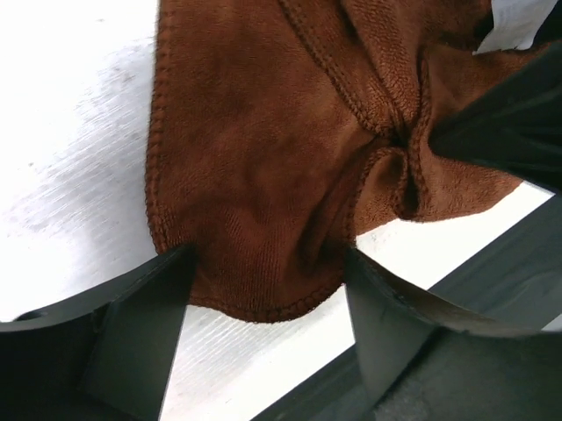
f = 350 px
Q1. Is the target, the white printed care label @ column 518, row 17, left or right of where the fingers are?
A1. I'm going with right.

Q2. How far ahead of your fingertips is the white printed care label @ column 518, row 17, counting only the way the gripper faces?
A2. Still 0.08 meters.

